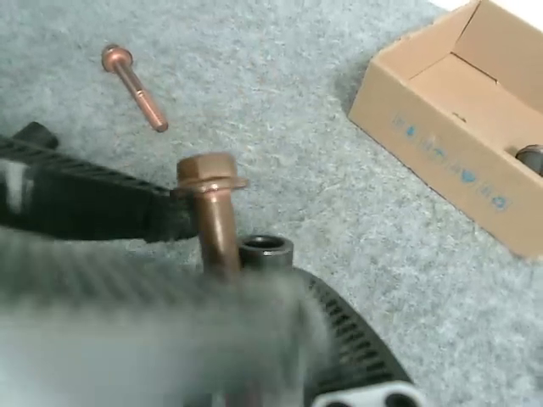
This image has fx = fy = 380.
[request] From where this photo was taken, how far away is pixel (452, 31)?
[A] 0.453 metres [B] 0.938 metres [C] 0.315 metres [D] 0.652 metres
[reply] C
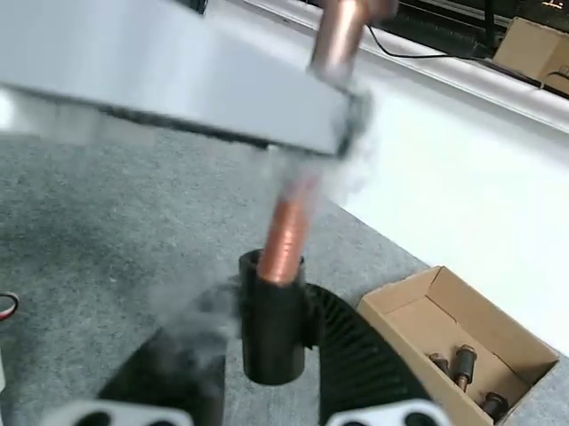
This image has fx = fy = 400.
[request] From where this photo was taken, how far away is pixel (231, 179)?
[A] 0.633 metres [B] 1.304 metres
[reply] A
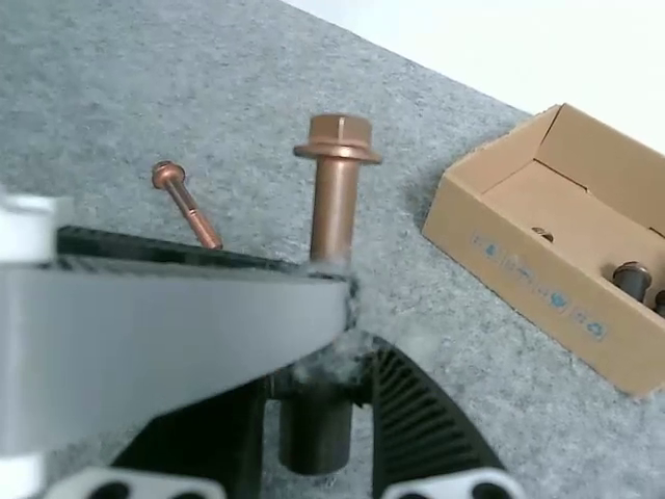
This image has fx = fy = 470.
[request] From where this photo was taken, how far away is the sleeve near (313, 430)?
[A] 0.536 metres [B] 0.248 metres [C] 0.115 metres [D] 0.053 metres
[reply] C
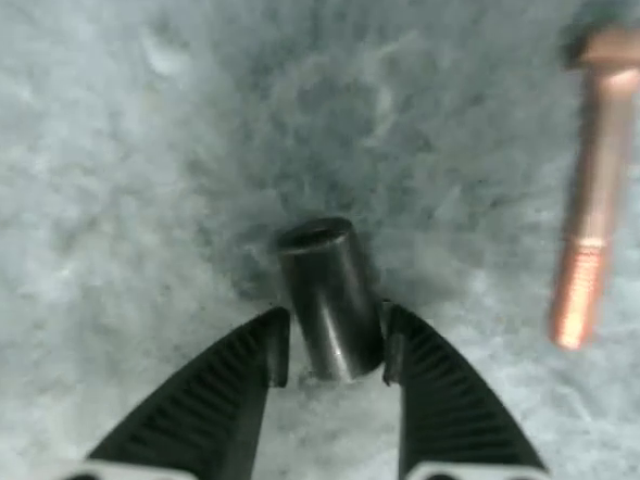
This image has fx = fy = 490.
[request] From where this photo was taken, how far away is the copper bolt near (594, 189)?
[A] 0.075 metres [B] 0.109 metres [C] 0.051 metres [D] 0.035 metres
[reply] B
